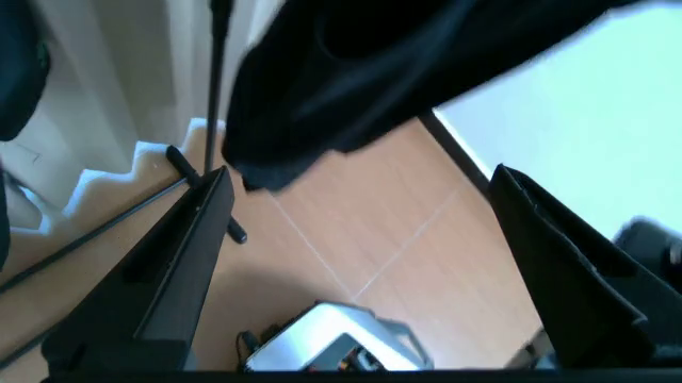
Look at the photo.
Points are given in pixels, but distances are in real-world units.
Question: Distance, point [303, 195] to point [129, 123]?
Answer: That's roughly 590 mm.

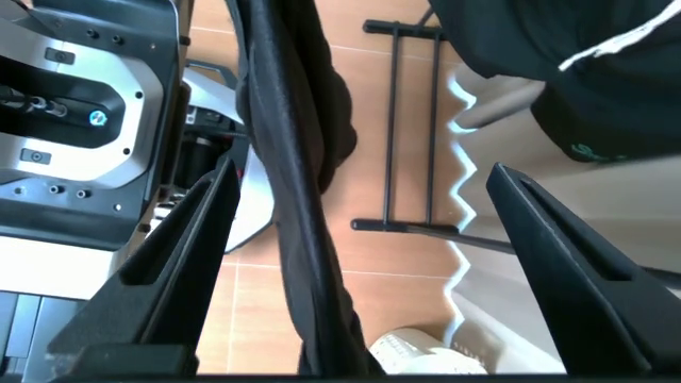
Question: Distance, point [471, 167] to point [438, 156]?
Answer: That's roughly 131 mm.

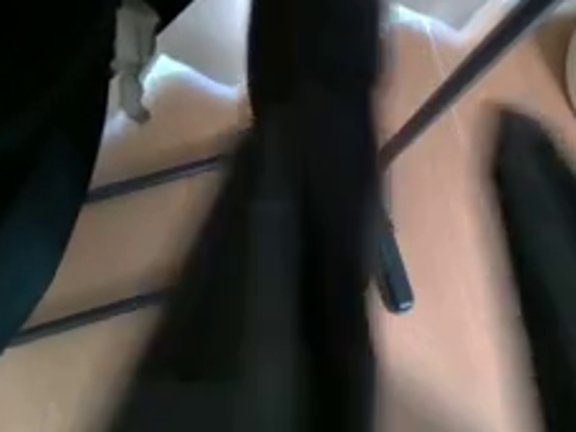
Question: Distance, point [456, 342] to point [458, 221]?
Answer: That's roughly 181 mm.

